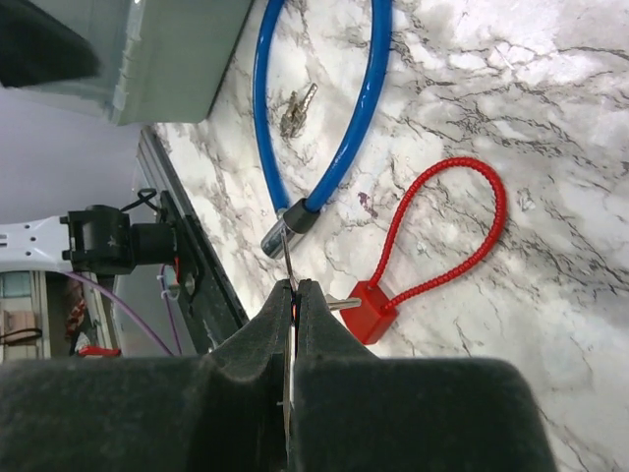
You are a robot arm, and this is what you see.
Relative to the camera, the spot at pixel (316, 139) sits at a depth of 12.7 inches.
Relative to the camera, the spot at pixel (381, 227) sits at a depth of 10.6 inches.
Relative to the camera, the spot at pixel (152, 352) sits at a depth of 29.2 inches.
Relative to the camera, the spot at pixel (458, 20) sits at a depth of 8.5 inches.
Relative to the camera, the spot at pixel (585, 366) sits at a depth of 6.8 inches.
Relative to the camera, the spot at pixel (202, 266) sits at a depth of 20.7 inches.
